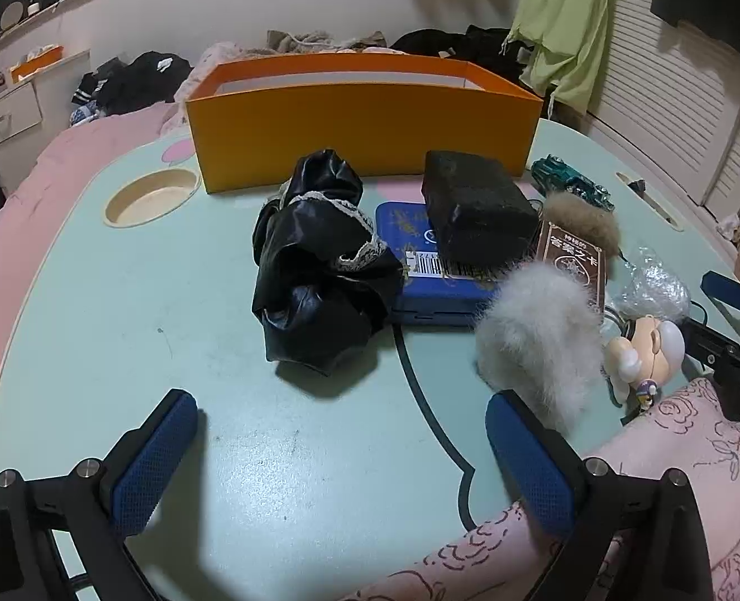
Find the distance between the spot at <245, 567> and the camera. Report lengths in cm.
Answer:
7.4 cm.
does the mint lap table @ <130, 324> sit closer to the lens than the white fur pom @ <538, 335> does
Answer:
No.
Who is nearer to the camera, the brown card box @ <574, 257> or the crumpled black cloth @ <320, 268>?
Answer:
The crumpled black cloth.
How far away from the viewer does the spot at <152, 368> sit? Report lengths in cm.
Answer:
11.7 cm.
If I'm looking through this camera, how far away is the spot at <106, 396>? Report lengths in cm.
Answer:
10.5 cm.
